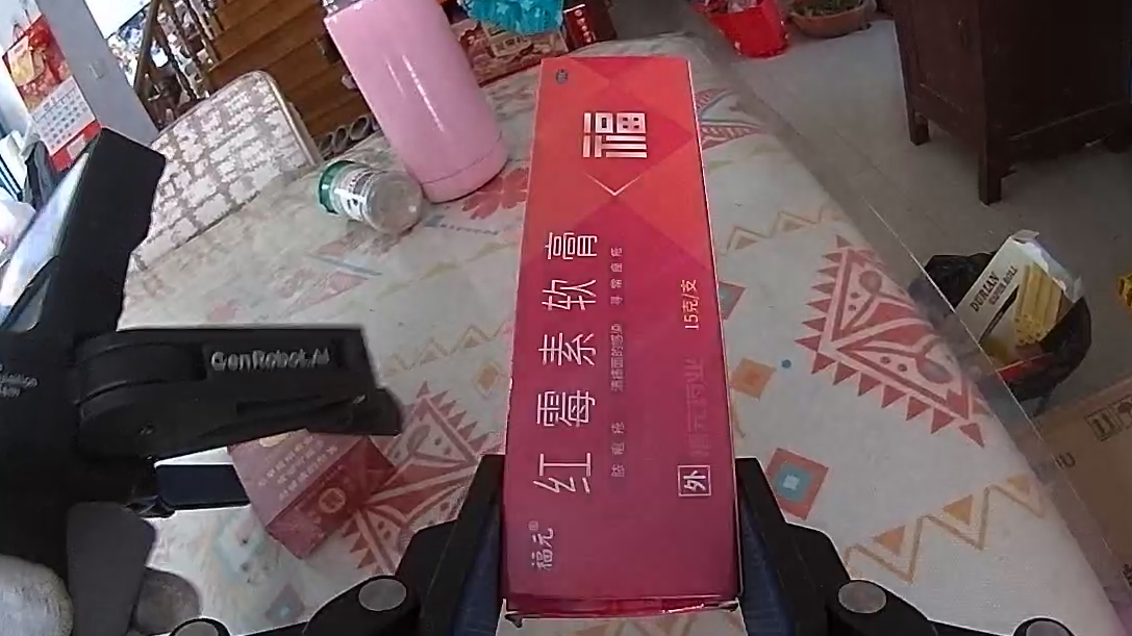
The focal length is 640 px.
Q1. To pick up the long red carton, how wide is it across in cm? No need to be exact. Digits only.
A1. 4

Q2. Not the pixel distance, the real one: how far is the long red carton located at column 618, row 432 from the tall pink bottle located at column 386, row 23 in cm? No need to be exact. Digits only.
A2. 31

